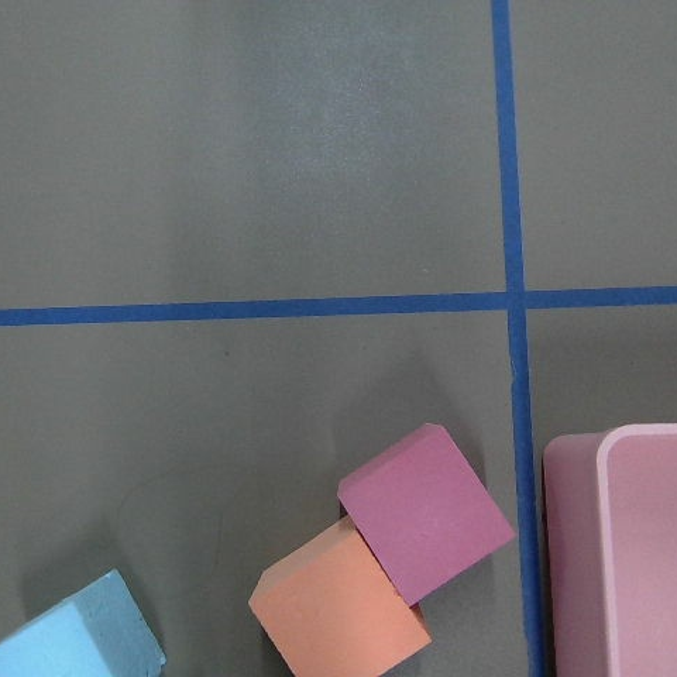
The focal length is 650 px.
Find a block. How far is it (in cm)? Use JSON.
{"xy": [327, 605], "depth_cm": 30.6}
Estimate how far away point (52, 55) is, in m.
0.410
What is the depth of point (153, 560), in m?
0.375
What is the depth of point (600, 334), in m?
0.367
